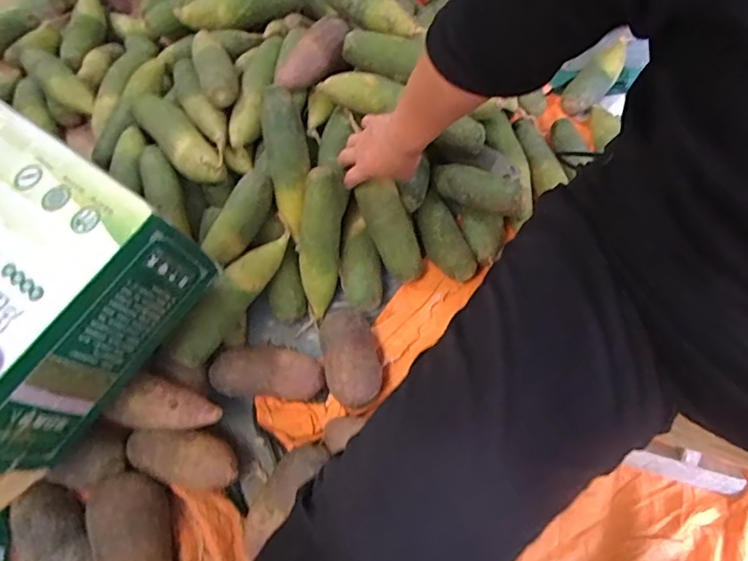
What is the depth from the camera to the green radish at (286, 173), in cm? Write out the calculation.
Edge pixels: (272, 85), (298, 240)
True size across the view ≈ 21.8 cm
Size in pixels = √((298 - 272)² + (240 - 85)²) = 157 px
Focal length ≈ 510 px
Depth = focal length × true size / size in pixels = 510 × 21.8 / 157 = 70.8 cm
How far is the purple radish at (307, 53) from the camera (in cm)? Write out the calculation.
Edge pixels: (344, 20), (285, 89)
True size across the view ≈ 12.9 cm
Size in pixels = √((344 - 285)² + (89 - 20)²) = 91 px
Depth = focal length × true size / size in pixels = 510 × 12.9 / 91 = 72.3 cm
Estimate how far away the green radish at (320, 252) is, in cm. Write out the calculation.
Edge pixels: (336, 168), (315, 320)
True size across the view ≈ 21.4 cm
Size in pixels = √((336 - 315)² + (320 - 168)²) = 153 px
Depth = focal length × true size / size in pixels = 510 × 21.4 / 153 = 71.3 cm
